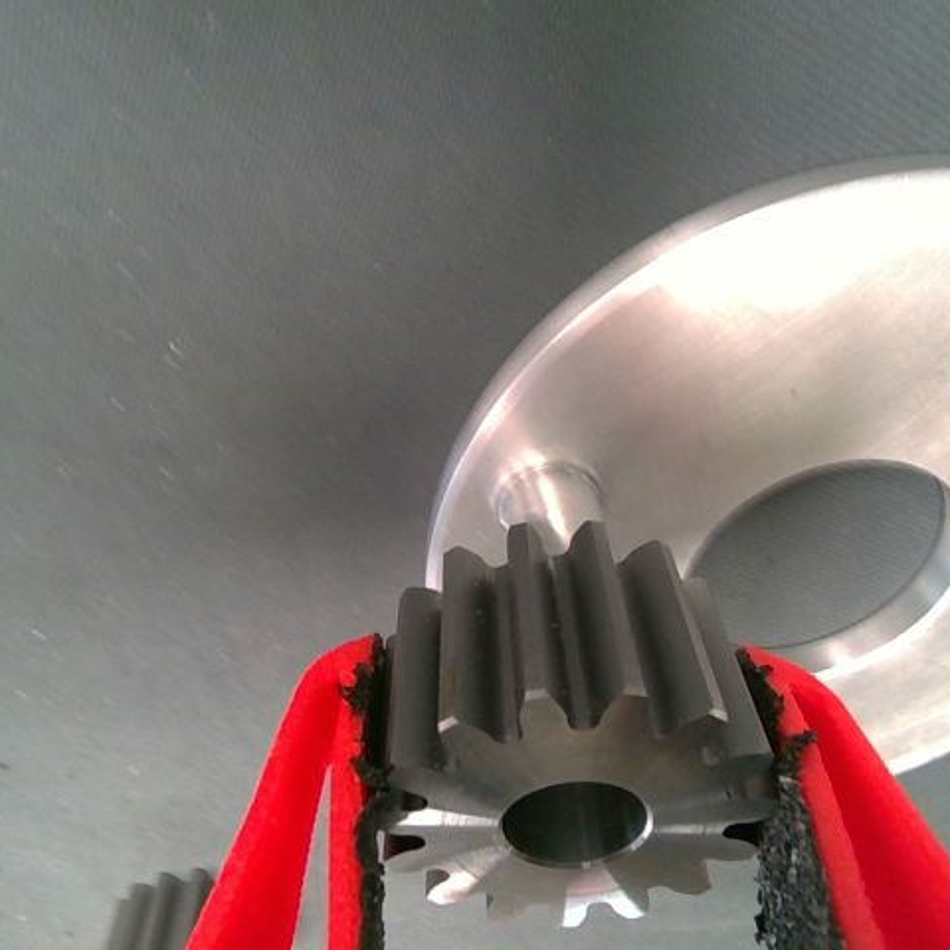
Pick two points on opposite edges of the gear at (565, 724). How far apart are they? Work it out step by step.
Real span ≈ 3.7 cm
Opposite edges: (388, 724), (760, 724)
Span in pixels = 760 - 388 = 372 px
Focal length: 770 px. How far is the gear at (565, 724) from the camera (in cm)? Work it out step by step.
Depth = focal length * real span / span in pixels = 770 * 3.7 / 372 = 7.7 cm
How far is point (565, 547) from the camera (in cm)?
10.1
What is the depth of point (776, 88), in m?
0.092
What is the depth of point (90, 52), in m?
0.083
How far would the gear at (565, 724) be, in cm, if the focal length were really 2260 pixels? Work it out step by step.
Depth = focal length * real span / span in pixels = 2260 * 3.7 / 372 = 22.5 cm
